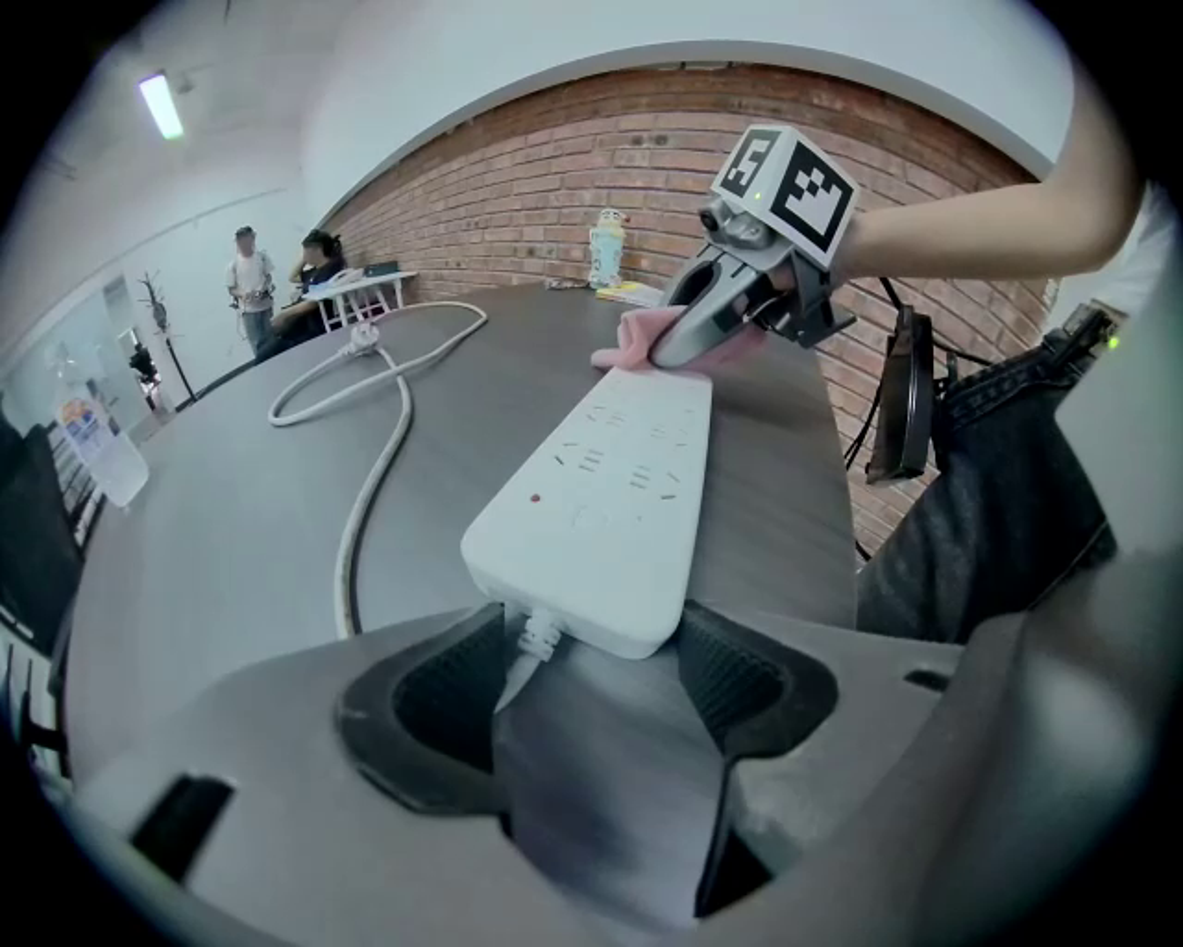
The width of the power strip is 3.3 in.
